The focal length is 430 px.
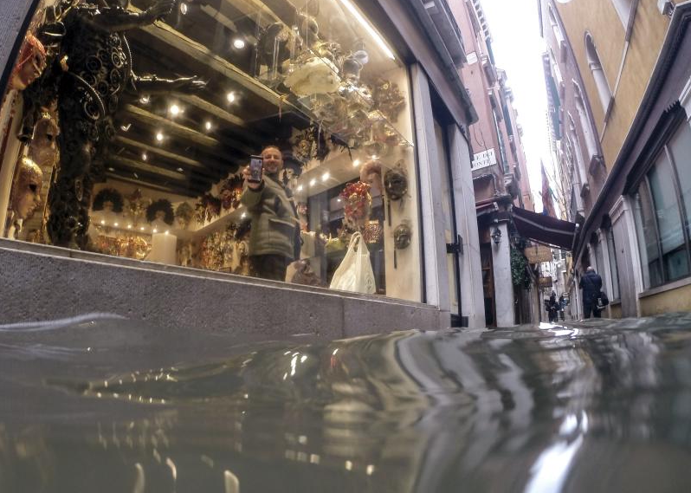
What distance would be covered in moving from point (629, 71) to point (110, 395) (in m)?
10.4

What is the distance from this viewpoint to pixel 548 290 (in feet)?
137

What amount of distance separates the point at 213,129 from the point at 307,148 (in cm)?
112

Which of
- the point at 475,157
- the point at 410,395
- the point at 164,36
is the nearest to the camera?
the point at 410,395

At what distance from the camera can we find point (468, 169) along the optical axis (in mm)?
7032

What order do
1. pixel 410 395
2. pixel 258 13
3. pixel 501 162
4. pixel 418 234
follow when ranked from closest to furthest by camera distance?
pixel 410 395, pixel 258 13, pixel 418 234, pixel 501 162

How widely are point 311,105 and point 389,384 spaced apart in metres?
3.54

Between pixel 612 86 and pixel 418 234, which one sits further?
pixel 612 86

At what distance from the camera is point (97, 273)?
1801mm

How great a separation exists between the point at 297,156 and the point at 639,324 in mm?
2881

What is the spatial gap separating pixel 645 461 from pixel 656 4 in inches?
335

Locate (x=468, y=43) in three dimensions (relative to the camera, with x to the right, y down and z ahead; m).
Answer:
(4.76, -7.88, 17.12)

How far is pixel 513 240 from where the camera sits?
44.6 ft

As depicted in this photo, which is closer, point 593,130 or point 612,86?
point 612,86

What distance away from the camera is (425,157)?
5205 millimetres

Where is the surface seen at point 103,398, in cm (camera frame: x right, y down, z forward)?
(-55, 34, 93)

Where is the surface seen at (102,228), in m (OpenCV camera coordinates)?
(-1.32, -0.10, 2.26)

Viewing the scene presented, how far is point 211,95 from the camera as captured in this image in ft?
10.4

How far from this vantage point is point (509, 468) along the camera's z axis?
0.56 metres

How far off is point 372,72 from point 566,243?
16.0 metres

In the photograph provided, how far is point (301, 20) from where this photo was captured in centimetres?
410

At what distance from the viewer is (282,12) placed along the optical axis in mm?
3925

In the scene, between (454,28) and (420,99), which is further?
(454,28)
